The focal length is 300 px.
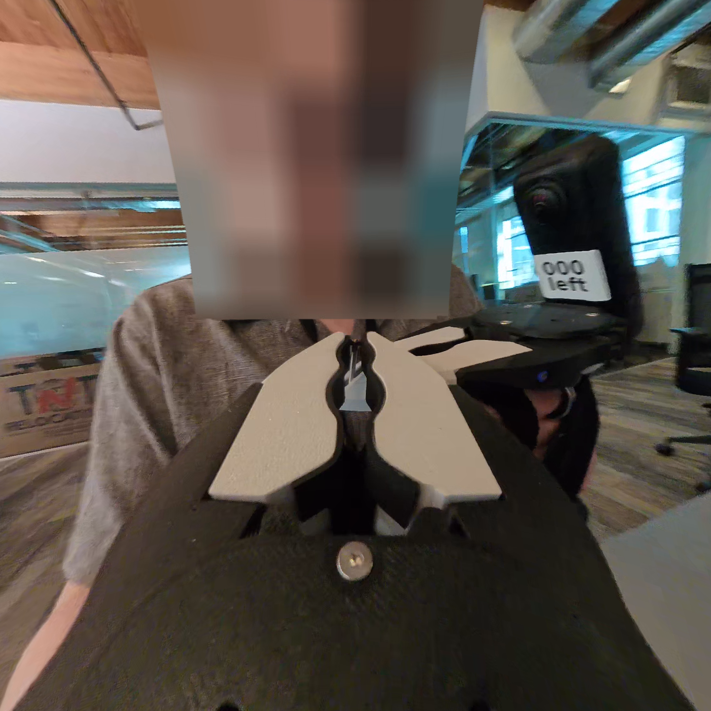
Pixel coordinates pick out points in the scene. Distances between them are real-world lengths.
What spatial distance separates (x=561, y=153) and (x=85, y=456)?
3.676m

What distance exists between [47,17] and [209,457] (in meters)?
3.984

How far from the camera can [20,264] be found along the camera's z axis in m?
3.242

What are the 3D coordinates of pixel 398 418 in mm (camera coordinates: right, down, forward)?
(12, 17, 83)

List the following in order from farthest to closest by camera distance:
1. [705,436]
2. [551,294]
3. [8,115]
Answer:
[8,115] → [705,436] → [551,294]

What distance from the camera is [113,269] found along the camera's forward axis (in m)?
3.539

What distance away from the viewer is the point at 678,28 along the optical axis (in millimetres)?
2150

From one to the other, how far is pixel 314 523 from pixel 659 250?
542.4 centimetres

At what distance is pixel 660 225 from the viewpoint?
375.9cm

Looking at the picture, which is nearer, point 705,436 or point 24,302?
point 705,436

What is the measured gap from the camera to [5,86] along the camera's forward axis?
7.885 ft

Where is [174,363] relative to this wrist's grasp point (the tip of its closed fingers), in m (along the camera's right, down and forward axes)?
(-0.166, 0.016, 0.129)

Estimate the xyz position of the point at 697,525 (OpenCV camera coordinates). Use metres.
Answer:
(0.357, 0.177, 0.311)

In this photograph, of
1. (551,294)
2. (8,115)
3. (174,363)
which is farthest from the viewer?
(8,115)

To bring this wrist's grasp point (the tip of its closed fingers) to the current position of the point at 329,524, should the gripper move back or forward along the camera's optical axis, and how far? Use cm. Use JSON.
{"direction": "forward", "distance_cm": 13.6}

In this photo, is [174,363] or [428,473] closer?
[428,473]

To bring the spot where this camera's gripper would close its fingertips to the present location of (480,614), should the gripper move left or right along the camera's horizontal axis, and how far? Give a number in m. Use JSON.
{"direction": "right", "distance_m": 0.019}

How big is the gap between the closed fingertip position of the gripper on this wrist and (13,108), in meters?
4.159

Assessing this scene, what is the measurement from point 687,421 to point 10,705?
304.3cm

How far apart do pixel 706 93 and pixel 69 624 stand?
17.978ft

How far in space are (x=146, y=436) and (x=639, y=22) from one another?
395.5 centimetres

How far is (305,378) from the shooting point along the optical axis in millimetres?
97

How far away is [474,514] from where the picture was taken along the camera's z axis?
0.061 meters

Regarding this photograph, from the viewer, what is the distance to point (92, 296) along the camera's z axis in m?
3.459

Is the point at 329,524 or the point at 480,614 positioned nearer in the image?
the point at 480,614

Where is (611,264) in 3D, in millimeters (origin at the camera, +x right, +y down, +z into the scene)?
(128, -46, 150)

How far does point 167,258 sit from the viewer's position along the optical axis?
3753mm
